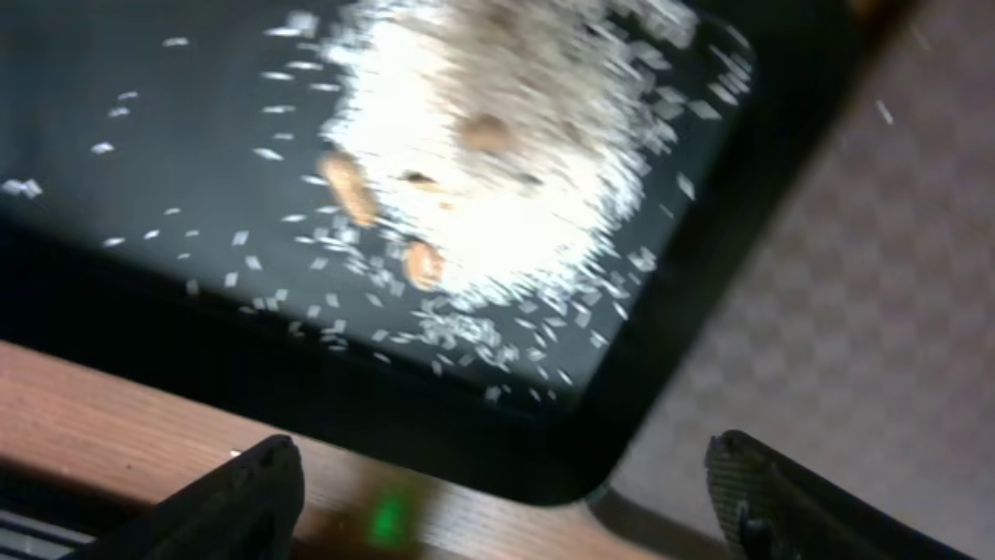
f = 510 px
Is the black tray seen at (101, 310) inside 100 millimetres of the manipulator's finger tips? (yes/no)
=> no
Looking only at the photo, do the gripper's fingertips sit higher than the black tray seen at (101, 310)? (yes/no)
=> no
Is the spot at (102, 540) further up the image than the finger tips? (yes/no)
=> no
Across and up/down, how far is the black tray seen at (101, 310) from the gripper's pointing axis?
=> left by 152 millimetres and down by 22 millimetres
